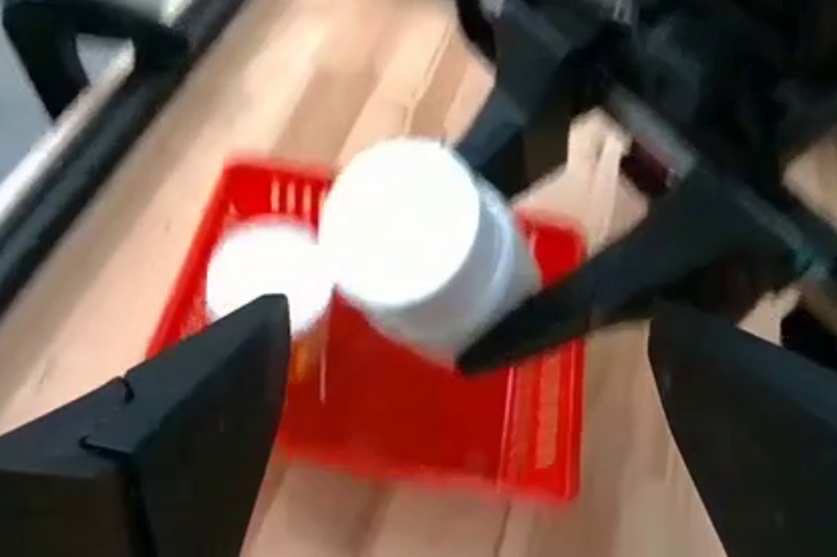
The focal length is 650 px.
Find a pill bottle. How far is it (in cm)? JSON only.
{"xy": [427, 254], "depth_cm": 13.0}
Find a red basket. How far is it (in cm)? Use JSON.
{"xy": [409, 423], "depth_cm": 27.4}
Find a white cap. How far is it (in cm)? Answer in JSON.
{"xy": [266, 258], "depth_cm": 23.3}
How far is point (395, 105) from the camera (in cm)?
37.0
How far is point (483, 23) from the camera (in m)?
0.23
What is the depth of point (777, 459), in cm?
7.6
